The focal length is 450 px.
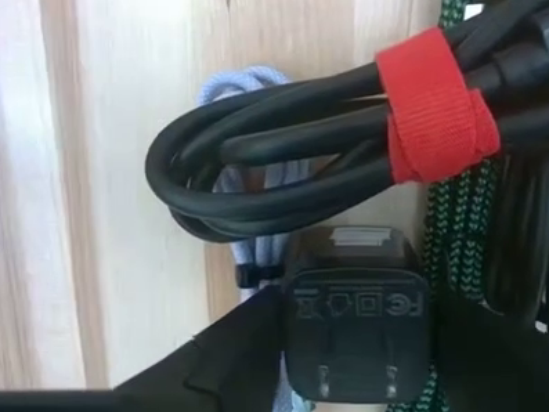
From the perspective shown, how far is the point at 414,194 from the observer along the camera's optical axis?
12.2 centimetres

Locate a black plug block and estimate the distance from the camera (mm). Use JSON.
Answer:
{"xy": [357, 304], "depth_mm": 89}

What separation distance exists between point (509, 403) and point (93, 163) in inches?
4.82

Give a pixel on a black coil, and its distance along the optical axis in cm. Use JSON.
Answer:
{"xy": [327, 125], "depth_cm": 8.2}

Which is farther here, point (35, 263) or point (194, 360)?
point (35, 263)

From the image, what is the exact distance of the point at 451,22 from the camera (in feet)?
0.336

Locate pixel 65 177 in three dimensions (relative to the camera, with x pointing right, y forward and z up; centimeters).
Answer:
(-6.2, 14.0, 0.8)

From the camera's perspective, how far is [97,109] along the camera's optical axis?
134 mm

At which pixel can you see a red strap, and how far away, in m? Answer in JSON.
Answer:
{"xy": [437, 90], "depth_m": 0.076}

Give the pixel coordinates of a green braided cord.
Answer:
(465,235)

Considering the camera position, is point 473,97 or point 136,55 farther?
point 136,55

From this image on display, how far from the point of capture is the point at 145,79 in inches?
5.12

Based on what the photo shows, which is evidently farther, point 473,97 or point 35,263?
point 35,263

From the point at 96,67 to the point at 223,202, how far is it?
0.227 feet

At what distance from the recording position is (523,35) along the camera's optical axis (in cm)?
7.4

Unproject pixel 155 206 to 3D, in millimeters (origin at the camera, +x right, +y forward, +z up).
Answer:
(-35, 137, 0)

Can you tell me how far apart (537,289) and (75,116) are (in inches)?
5.18

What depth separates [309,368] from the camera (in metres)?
0.092

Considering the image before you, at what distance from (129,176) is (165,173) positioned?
0.044 m

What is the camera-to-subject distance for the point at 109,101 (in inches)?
5.24

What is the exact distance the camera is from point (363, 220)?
0.126 meters
